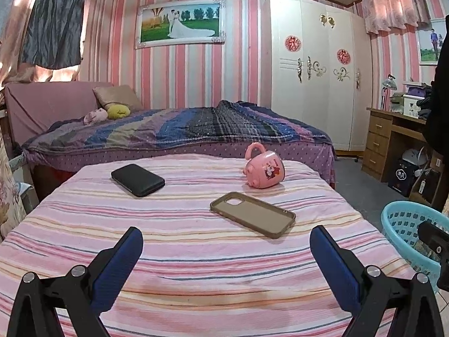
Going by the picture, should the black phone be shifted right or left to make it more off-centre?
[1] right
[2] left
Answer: 2
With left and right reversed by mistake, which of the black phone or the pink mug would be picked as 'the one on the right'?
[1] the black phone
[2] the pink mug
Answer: 1
